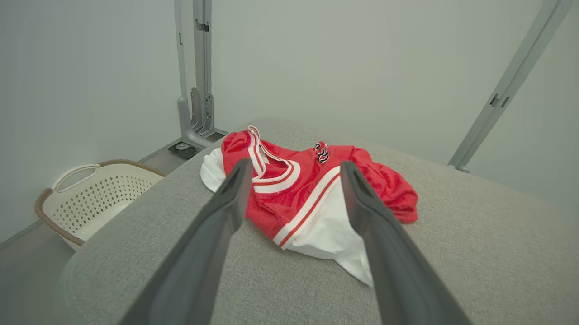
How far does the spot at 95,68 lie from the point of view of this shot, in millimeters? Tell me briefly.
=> Roughly 490 millimeters.
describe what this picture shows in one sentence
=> Two dark gripper fingers point toward a rumpled red and white garment on a grey surface, with a cream basket with a brown rim off to the left and pale panels with metal posts behind.
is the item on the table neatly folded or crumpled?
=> crumpled, not folded
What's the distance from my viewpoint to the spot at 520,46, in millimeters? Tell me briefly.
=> I'd estimate 523 millimeters.
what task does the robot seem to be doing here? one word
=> folding
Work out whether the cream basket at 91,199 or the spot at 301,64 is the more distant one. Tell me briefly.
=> My answer is the spot at 301,64.
